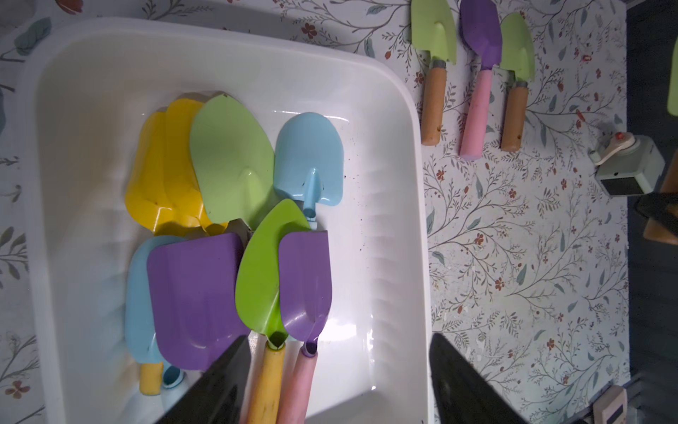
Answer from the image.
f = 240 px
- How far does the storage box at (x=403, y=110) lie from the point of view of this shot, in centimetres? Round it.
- Roughly 20cm from the viewpoint.
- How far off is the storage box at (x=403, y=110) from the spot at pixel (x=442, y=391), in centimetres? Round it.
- About 18cm apart.
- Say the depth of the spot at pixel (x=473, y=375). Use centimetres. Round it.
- Its depth is about 7cm.
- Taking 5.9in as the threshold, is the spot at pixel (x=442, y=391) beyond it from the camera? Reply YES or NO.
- NO
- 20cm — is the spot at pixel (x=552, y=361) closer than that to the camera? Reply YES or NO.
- NO
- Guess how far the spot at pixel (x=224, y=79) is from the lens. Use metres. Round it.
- The spot at pixel (x=224, y=79) sits about 0.19m away.
